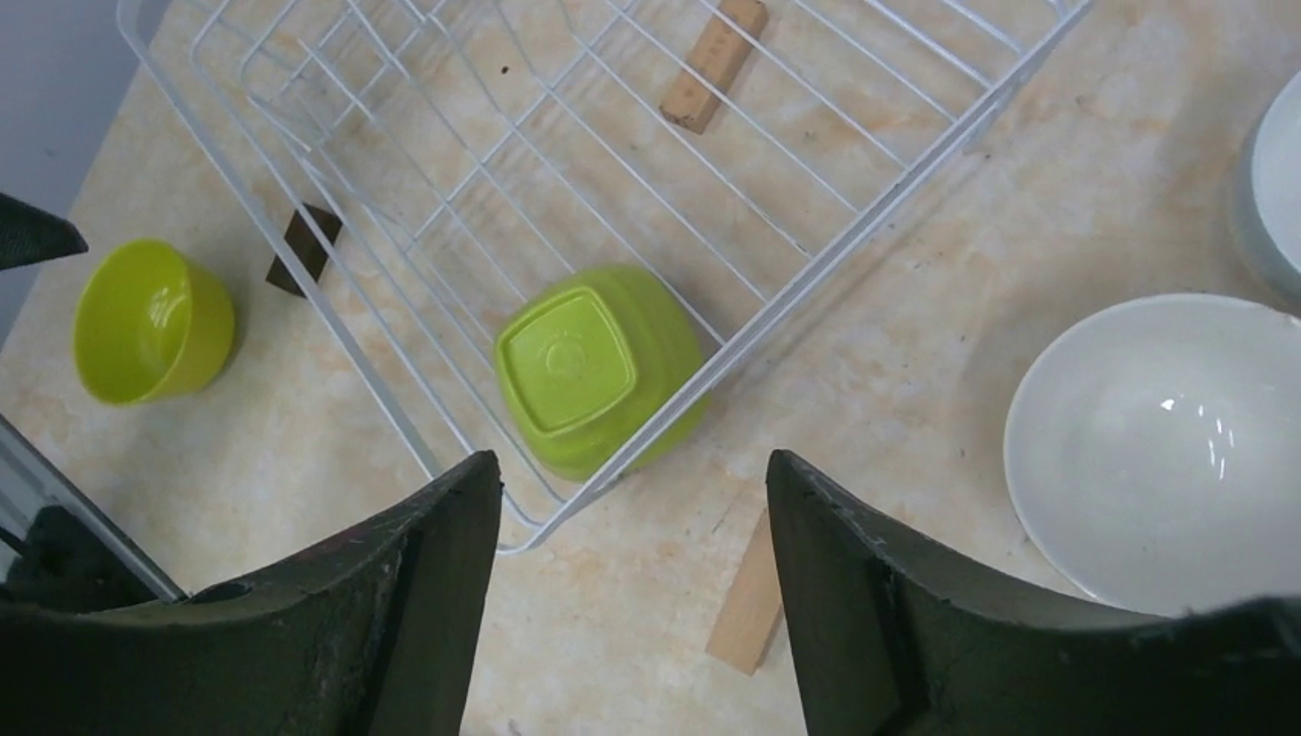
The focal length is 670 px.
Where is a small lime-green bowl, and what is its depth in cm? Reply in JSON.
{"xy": [155, 310], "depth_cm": 47.3}
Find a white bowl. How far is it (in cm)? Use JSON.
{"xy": [1154, 417], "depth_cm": 28.4}
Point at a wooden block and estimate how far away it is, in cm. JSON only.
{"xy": [689, 106], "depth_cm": 36.1}
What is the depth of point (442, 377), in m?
0.407
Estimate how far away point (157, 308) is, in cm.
47.3
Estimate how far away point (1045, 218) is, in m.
0.310
